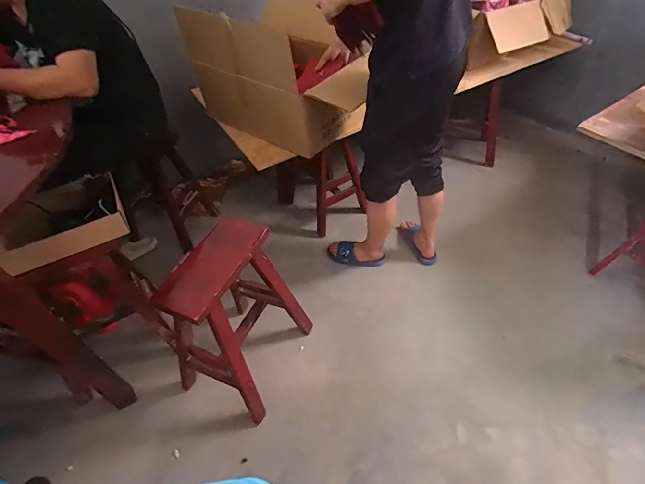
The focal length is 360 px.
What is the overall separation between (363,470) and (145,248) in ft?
4.953

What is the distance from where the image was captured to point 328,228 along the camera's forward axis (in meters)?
1.849

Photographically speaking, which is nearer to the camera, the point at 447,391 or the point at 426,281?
the point at 447,391

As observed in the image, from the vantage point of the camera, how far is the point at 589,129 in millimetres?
1347

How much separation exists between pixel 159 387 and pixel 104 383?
0.604ft

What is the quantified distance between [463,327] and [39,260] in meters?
1.451

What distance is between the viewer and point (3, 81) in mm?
1003

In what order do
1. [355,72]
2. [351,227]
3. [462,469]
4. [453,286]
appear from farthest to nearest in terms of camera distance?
[351,227] → [453,286] → [355,72] → [462,469]

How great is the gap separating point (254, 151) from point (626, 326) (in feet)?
5.167

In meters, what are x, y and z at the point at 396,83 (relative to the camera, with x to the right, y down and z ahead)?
(0.211, -0.448, 1.035)

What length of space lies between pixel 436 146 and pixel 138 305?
131.1 centimetres

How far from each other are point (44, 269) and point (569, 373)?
1738mm

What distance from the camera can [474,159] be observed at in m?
2.263

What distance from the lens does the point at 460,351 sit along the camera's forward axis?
4.489 feet

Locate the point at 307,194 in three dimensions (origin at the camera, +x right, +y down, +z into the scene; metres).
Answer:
(-0.083, -0.270, 2.056)

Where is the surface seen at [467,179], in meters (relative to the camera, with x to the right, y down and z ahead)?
(0.855, -0.370, 2.151)

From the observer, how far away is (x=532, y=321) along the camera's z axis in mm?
1435

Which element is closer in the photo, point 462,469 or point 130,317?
point 462,469

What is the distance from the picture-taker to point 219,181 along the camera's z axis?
2.272m

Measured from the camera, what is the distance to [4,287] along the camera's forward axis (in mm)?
1041

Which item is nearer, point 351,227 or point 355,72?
point 355,72

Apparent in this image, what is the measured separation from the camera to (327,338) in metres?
1.437

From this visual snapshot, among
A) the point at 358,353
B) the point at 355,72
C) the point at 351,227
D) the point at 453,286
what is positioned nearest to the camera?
the point at 355,72
